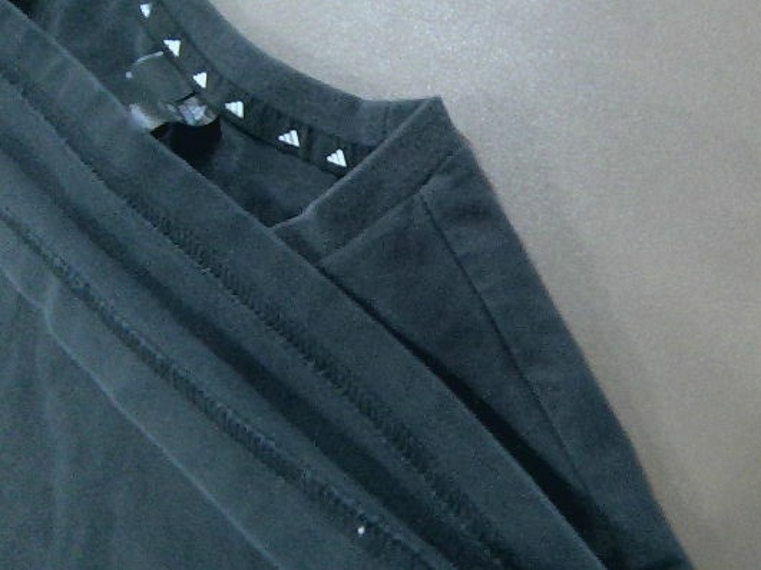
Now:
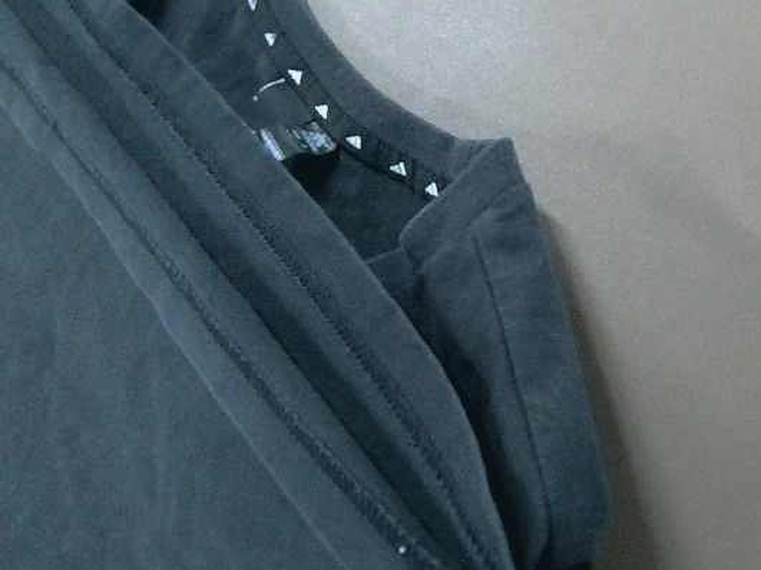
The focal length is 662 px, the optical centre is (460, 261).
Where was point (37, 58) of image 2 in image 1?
out of view
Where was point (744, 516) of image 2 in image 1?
out of view
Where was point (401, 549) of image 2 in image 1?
out of view
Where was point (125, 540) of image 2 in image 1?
out of view
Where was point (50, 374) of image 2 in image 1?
out of view
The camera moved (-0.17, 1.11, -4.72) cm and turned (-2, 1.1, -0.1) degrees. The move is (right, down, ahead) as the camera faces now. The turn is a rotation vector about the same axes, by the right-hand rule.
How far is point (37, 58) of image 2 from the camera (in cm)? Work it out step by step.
In image 1: out of view, so can't triangulate
Depth by eye ≈ 25.6 cm
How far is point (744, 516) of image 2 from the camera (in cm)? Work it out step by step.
In image 1: out of view, so can't triangulate
Depth by eye ≈ 18.9 cm
